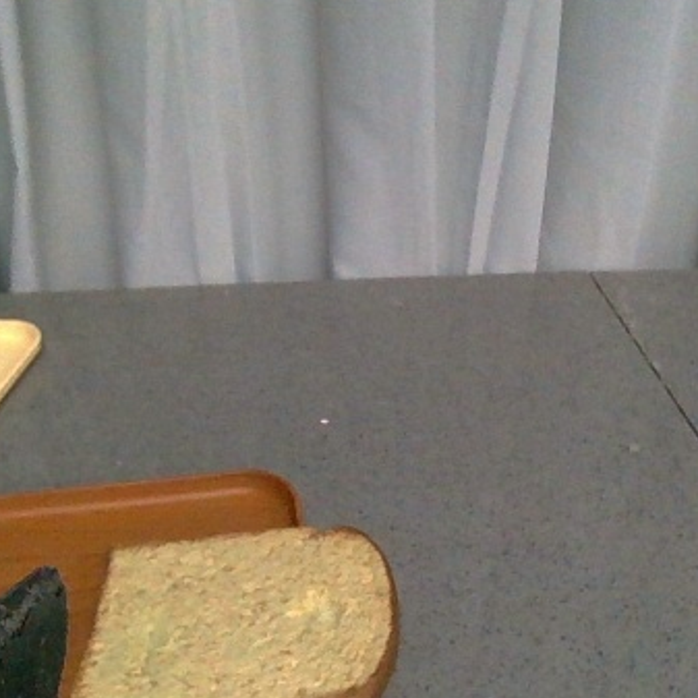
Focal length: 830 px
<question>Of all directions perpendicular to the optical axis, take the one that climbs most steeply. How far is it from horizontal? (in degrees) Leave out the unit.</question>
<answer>60</answer>
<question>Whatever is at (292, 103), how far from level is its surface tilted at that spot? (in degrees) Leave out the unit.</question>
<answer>89</answer>
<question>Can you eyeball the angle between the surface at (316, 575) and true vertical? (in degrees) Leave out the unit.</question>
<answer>82</answer>
